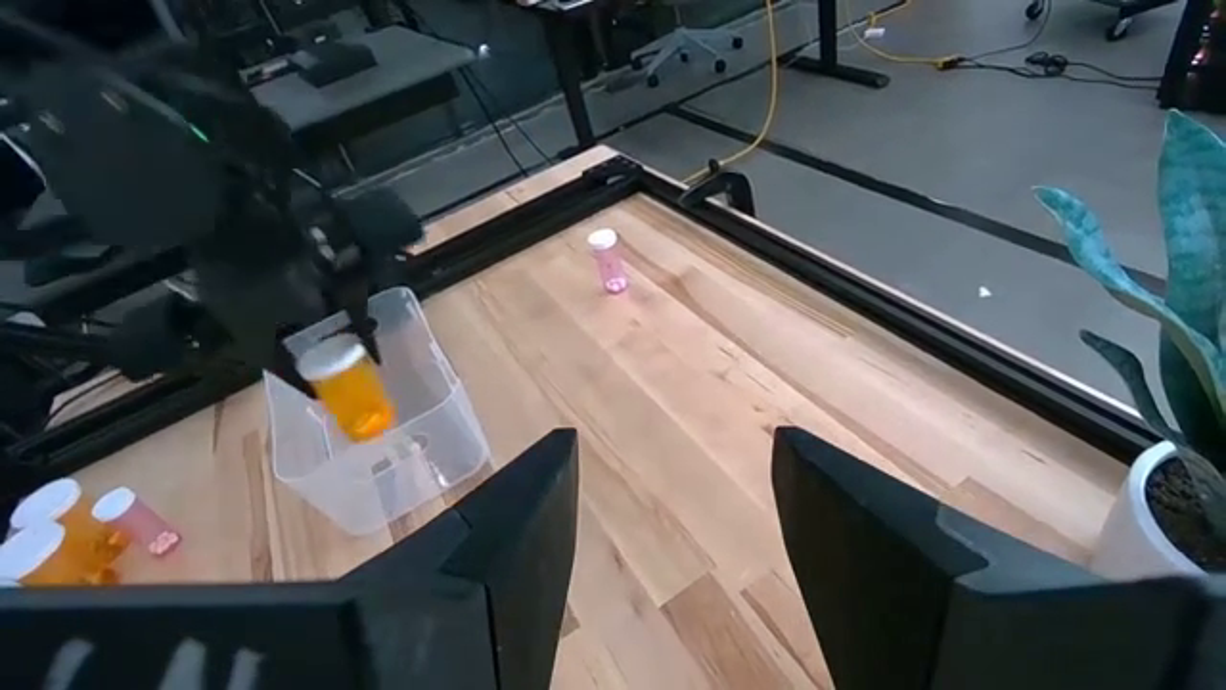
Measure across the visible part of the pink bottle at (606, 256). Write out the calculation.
Real size ≈ 6.5 cm
Opposite edges: (601, 231), (615, 292)
Apparent size = √((615 − 601)² + (292 − 231)²) = 63 px
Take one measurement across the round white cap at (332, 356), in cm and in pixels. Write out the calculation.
Real size ≈ 3.8 cm
Opposite edges: (299, 373), (359, 343)
Apparent size = √((359 − 299)² + (373 − 343)²) = 67 px
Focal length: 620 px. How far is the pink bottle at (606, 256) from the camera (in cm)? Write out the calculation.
Distance = focal length × real size / apparent size = 620 × 6.5 / 63 = 64.0 cm
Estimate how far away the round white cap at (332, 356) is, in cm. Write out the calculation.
Distance = focal length × real size / apparent size = 620 × 3.8 / 67 = 35.2 cm
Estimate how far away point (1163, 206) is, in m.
0.251
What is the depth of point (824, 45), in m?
3.305
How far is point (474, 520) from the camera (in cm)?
7.1
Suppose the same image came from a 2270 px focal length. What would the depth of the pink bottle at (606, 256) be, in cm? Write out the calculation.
Distance = focal length × real size / apparent size = 2270 × 6.5 / 63 = 234.2 cm
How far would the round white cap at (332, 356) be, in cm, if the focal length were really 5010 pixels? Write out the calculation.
Distance = focal length × real size / apparent size = 5010 × 3.8 / 67 = 284.1 cm
